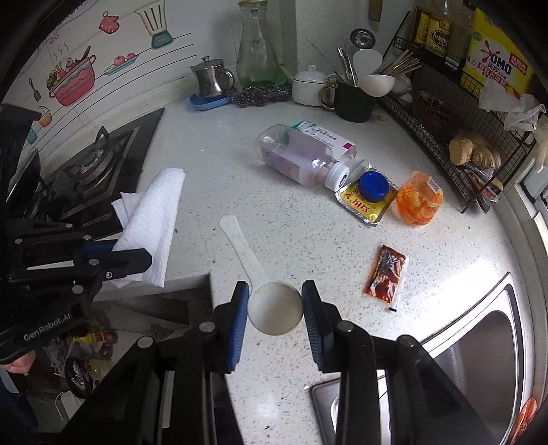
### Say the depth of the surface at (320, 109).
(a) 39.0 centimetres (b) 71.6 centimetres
a

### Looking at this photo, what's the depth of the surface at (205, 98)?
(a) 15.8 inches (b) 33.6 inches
a

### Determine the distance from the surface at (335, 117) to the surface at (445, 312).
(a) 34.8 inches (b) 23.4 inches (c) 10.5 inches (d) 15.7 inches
d

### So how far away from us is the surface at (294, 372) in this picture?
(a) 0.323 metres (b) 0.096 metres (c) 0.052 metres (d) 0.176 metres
d

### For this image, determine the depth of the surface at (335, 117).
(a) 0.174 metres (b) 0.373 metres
b

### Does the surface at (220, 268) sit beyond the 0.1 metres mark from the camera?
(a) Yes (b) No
a

